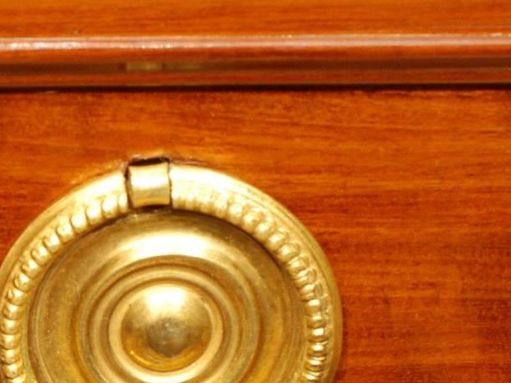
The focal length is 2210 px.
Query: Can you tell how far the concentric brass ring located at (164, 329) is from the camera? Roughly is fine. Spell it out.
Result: thirty-three centimetres
